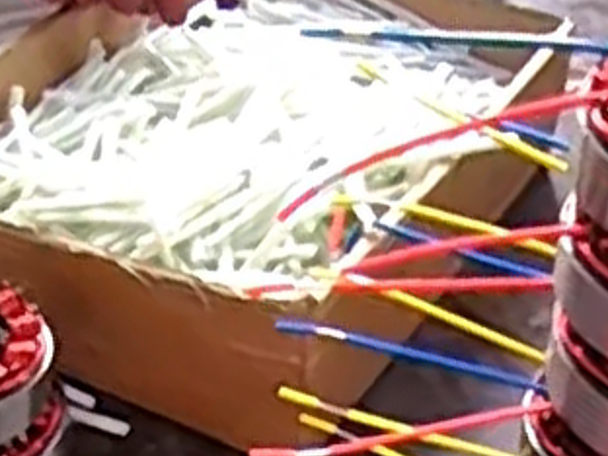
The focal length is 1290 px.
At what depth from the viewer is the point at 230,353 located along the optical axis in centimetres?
50.7

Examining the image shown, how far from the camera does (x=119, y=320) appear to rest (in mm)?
544

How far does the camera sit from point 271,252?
54.4 cm

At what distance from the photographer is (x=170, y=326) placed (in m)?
0.515

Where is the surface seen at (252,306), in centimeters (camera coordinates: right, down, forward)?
(-2.0, 3.0, 49.2)

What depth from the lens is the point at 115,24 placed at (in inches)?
27.65

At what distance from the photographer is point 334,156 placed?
58.8cm

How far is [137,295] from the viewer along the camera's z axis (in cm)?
52.7

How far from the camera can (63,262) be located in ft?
1.780

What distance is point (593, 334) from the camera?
36.6cm
